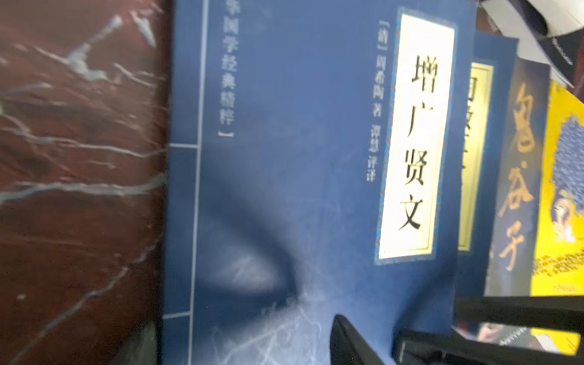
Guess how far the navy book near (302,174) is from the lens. 10.5 cm
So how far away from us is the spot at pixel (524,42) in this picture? 25.2 cm
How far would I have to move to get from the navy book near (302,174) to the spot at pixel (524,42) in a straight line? 25.0 cm
